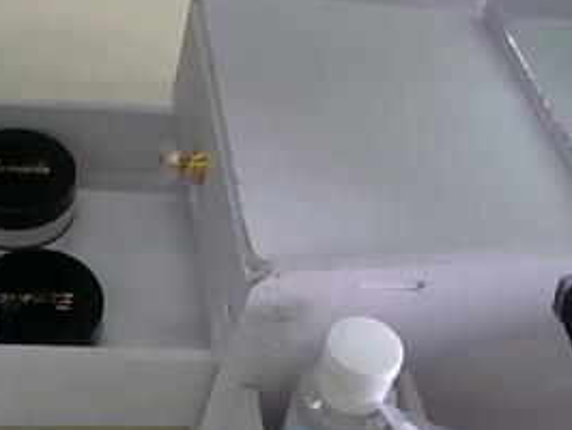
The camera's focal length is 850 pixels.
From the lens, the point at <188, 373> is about 29.9 cm away.
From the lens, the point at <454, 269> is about 26.7 cm away.
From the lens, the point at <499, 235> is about 28.4 cm away.
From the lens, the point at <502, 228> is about 28.6 cm away.
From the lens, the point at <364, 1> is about 37.4 cm away.
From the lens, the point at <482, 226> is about 28.5 cm away.
